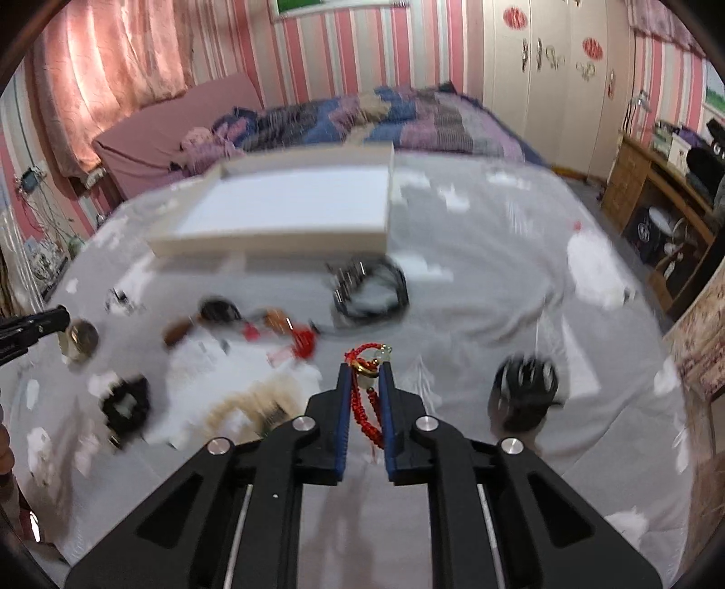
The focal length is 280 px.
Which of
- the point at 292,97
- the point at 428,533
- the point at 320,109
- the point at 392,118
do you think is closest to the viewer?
the point at 428,533

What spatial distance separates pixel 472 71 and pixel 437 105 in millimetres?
928

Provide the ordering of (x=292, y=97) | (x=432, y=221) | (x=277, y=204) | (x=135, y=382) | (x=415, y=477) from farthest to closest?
(x=292, y=97) > (x=277, y=204) > (x=432, y=221) > (x=135, y=382) > (x=415, y=477)

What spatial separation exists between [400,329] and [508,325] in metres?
0.093

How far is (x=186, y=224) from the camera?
1.192 ft

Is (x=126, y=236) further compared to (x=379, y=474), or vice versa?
(x=126, y=236)

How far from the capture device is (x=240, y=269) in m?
0.281

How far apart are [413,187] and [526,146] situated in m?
1.112

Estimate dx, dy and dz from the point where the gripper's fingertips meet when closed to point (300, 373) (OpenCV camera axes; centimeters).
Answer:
(-4.8, 2.1, 7.3)

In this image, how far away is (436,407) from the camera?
17.8cm

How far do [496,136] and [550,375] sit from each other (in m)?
1.373

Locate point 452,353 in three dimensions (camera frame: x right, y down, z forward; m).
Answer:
(0.069, 0.043, 0.204)

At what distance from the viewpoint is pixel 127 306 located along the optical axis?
0.262m

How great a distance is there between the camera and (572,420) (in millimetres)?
153

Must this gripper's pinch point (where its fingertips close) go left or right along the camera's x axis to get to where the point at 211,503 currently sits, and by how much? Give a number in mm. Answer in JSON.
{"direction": "left", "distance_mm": 36}

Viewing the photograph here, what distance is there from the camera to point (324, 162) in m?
0.421

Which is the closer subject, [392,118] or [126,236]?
[126,236]

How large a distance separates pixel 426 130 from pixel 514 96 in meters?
1.348

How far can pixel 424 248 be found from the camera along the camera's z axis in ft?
0.921

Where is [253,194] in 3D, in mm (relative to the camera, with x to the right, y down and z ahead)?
(-172, -161, 392)

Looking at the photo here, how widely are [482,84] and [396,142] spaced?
1442 millimetres

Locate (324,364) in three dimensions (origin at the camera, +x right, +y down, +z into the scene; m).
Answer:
(-0.029, 0.051, 0.207)

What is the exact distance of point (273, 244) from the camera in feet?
0.914

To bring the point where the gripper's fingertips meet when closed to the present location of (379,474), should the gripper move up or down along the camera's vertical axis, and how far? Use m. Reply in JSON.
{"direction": "down", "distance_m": 0.076}

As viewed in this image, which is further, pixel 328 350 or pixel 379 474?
pixel 328 350

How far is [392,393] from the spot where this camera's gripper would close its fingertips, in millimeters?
33

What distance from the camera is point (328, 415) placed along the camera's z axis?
87 mm
